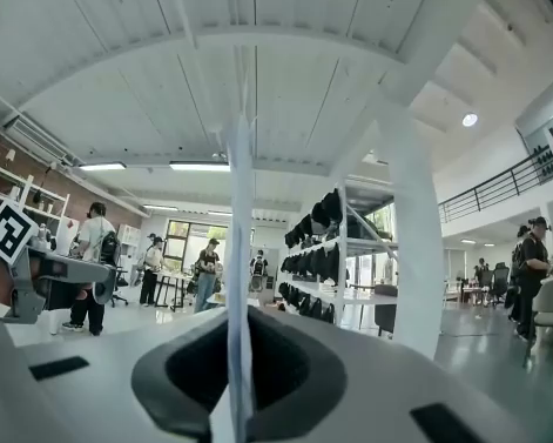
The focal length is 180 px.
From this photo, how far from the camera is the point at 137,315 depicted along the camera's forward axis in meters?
2.205

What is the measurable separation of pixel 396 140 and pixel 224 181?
313.9cm

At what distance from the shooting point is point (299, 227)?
7.222 feet

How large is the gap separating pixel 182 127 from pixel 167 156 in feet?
2.814

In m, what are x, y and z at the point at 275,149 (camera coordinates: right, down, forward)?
(0.004, -1.070, 2.548)

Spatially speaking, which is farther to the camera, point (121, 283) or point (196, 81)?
point (121, 283)

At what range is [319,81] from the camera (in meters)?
1.452

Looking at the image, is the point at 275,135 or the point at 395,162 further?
the point at 275,135

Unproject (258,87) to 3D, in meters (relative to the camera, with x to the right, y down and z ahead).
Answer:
(-0.130, -1.349, 1.526)

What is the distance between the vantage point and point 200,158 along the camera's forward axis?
2.663m

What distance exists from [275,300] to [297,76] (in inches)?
210.43

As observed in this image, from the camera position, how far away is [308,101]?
5.555ft

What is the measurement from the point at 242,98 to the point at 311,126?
0.902 m

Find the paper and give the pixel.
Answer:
(240,264)

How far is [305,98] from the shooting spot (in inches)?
65.06

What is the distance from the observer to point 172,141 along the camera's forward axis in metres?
2.259

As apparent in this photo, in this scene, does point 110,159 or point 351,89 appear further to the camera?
point 110,159

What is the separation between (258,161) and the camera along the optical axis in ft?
9.022
